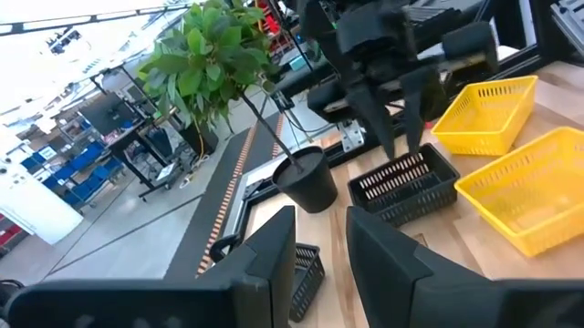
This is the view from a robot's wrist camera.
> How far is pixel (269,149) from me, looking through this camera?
123.1 in
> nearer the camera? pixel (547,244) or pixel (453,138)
Pixel (547,244)
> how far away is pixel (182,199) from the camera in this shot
132.1 in
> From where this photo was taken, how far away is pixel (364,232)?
3.3 in
